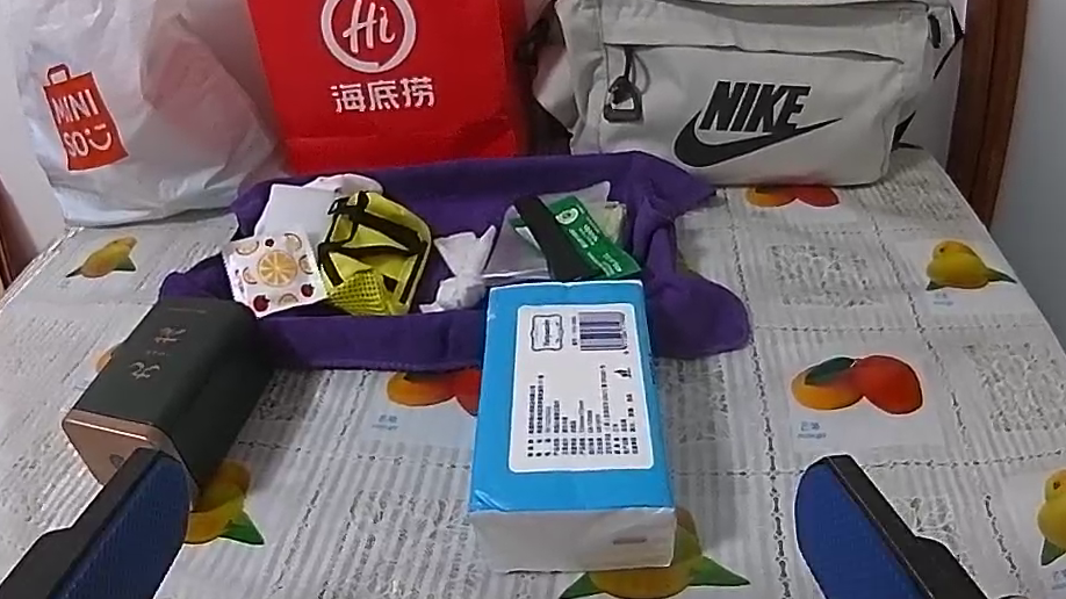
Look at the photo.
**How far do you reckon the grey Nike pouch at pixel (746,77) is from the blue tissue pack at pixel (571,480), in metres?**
That's roughly 0.39 m.

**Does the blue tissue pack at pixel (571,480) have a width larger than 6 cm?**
Yep.

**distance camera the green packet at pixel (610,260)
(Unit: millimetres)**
The camera is 453 mm from the green packet at pixel (610,260).

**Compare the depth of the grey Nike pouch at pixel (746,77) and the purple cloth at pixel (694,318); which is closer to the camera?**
The purple cloth.

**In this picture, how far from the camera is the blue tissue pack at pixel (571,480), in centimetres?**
The camera is 30 cm from the blue tissue pack at pixel (571,480).

